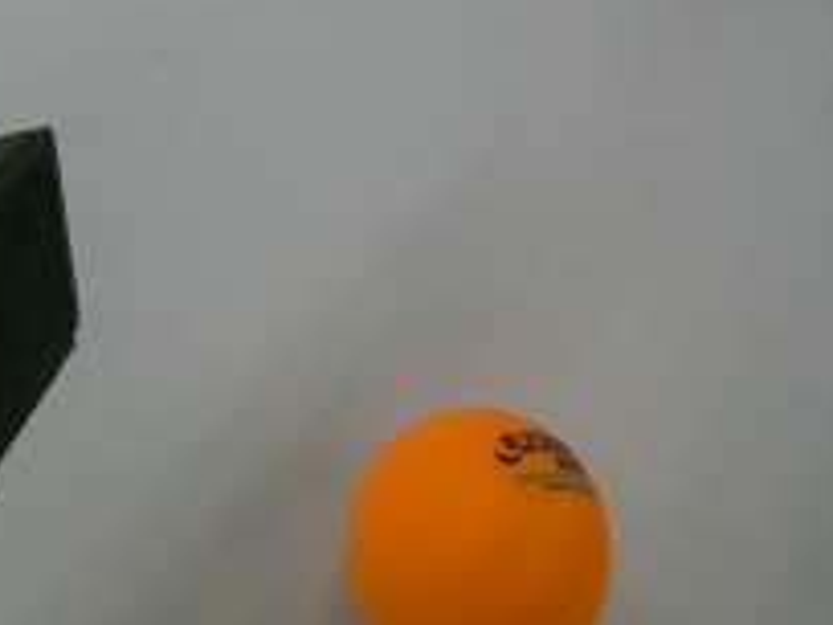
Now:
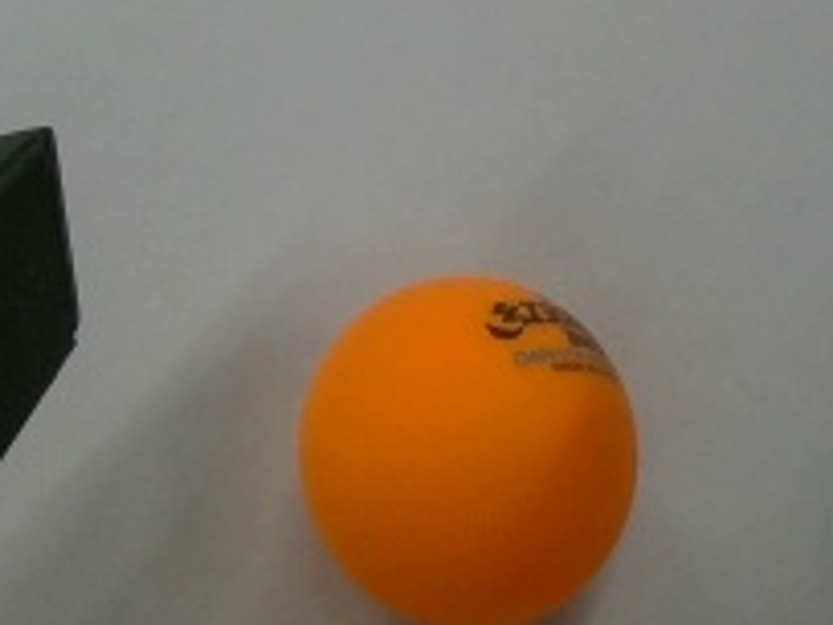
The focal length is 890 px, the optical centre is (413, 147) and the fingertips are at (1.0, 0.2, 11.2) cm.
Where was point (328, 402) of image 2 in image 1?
[366, 506]
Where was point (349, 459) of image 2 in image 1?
[381, 555]
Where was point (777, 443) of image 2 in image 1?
[736, 548]
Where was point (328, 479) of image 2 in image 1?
[366, 570]
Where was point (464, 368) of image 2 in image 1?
[475, 485]
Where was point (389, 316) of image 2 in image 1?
[418, 440]
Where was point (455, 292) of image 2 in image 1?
[469, 420]
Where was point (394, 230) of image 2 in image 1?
[416, 354]
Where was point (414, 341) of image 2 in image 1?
[437, 463]
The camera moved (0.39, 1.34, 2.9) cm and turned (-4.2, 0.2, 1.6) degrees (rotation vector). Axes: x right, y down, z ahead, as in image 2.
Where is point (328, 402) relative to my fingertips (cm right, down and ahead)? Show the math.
Same point in image 1: (366, 506)
Lens distortion: small
Without the rotation = (366, 506) rotated by (4.2, -0.2, -1.6) degrees = (373, 433)
Disparity in x = 373 - 328 = 45 px
Pixels from centre = 373 - 413 = -40 px
Depth = (focal length * move right - pixels from centre * move ahead) / disparity = (890 * 0.39 - (-40) * 2.9) / 45 = (347.1 - (-116)) / 45 = 463.1 / 45 = 10.3 cm
Right of the camera = (x - centre x) * depth / focal length = (328 - 413) * 10.3 / 890 = -1.0 cm
Down from the camera = (y - centre y) * depth / focal length = (402 - 147) * 10.3 / 890 = 3.0 cm
Offset = (right, down, depth) - fingertips = (-1.0, 3.0, 10.3) - (1.0, 0.2, 11.2) = (-2.0, 2.8, -0.9) cm
Between the fingers? no
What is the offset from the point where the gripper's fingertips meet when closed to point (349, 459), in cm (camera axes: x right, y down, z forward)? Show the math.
Same point in image 1: (381, 555)
Lens distortion: small
Without the rotation = (381, 555) rotated by (4.2, -0.2, -1.6) degrees = (389, 479)
Disparity in x = 389 - 349 = 40 px
Pixels from centre = 389 - 413 = -24 px
Depth = (focal length * move right - pixels from centre * move ahead) / disparity = (890 * 0.39 - (-24) * 2.9) / 40 = (347.1 - (-69.6)) / 40 = 416.7 / 40 = 10.4 cm
Right of the camera = (x - centre x) * depth / focal length = (349 - 413) * 10.4 / 890 = -0.7 cm
Down from the camera = (y - centre y) * depth / focal length = (459 - 147) * 10.4 / 890 = 3.6 cm
Offset = (right, down, depth) - fingertips = (-0.7, 3.6, 10.4) - (1.0, 0.2, 11.2) = (-1.7, 3.4, -0.8) cm
Between the fingers? no
